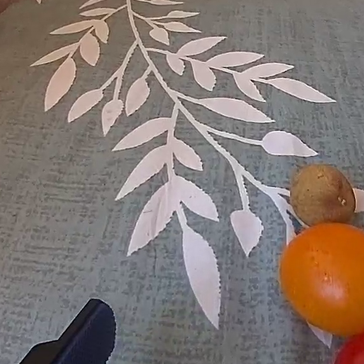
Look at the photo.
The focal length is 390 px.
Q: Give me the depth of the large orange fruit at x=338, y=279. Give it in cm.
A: 11.4
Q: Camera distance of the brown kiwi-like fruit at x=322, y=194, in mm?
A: 148
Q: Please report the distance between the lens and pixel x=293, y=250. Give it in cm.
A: 12.7
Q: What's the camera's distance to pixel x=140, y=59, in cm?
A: 26.5
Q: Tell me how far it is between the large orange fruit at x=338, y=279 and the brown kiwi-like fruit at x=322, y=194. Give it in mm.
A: 44
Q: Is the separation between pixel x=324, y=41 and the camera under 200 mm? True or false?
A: false
